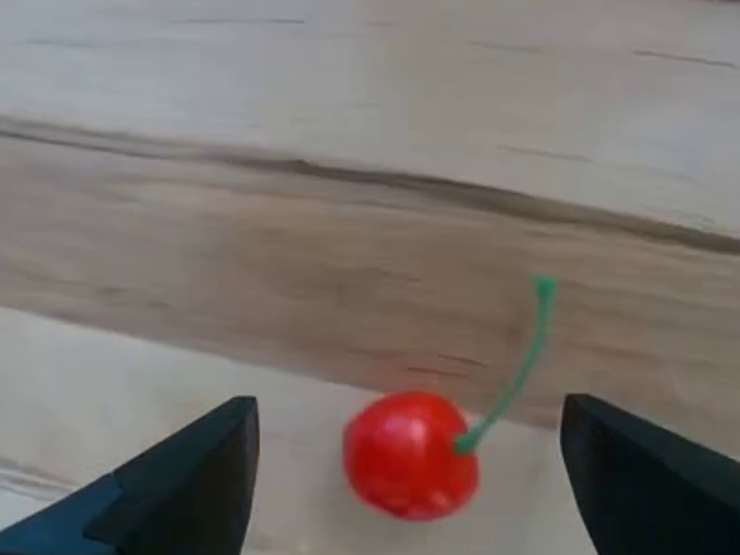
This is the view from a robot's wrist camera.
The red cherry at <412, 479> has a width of 26 mm.
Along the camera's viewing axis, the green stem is 105 mm out.
